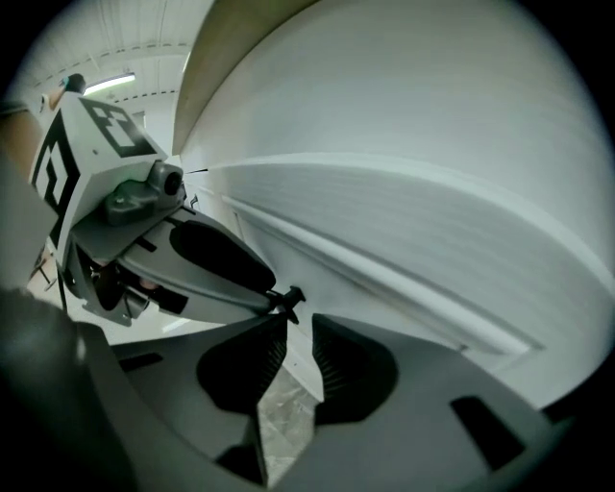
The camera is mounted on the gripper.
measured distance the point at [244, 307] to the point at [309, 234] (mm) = 64
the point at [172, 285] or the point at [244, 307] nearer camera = point at [172, 285]
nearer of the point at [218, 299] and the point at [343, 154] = point at [343, 154]
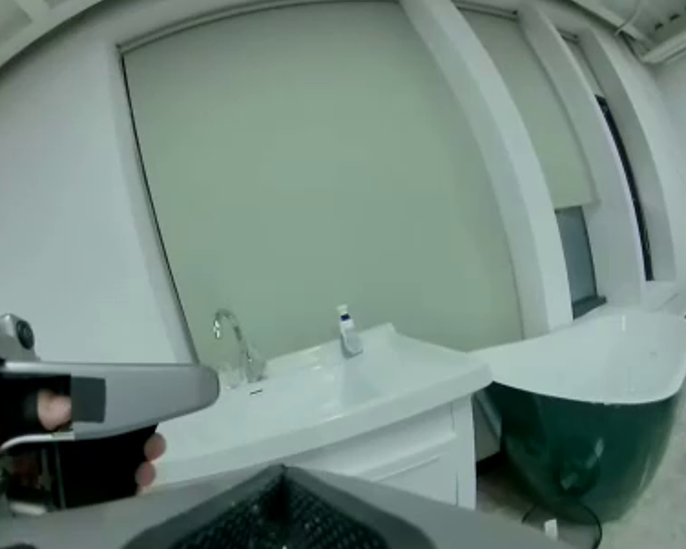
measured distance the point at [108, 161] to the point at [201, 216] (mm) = 426
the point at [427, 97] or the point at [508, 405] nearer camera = point at [508, 405]
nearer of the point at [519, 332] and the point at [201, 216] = point at [201, 216]
